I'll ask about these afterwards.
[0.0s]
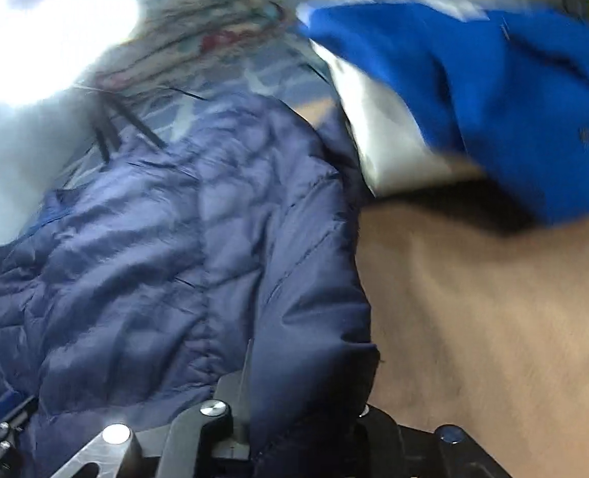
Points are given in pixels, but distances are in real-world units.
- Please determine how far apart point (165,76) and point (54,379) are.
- 920mm or so.
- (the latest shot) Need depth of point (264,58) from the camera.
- Estimated at 685mm.
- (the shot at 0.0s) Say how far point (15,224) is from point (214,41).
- I get 723mm.
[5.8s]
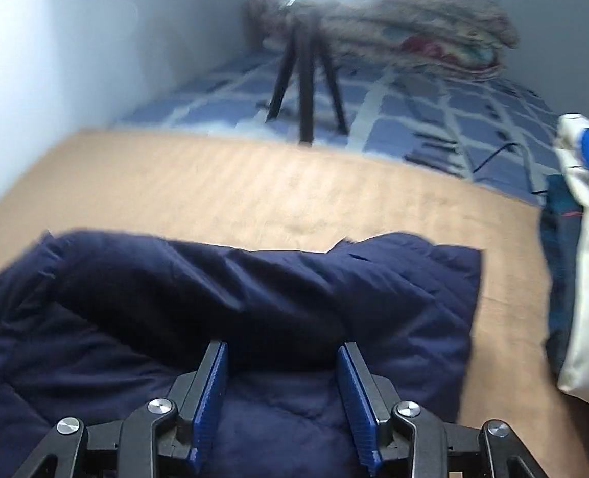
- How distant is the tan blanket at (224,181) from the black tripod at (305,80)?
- Roughly 160mm.
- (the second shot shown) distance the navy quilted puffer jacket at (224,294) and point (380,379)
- roughly 67mm
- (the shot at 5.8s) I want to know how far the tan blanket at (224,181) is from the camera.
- Somewhere near 331mm.
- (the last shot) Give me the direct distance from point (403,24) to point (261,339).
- About 855mm, straight-line.
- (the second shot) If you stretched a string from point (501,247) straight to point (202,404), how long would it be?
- Roughly 293mm.
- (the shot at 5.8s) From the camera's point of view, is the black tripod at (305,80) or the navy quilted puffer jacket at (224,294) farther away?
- It would be the black tripod.
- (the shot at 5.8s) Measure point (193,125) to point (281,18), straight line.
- Close to 539mm.
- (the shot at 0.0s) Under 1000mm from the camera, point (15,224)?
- yes
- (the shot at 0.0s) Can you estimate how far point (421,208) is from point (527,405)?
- About 156mm apart.
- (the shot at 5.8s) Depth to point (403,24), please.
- Roughly 645mm from the viewpoint.
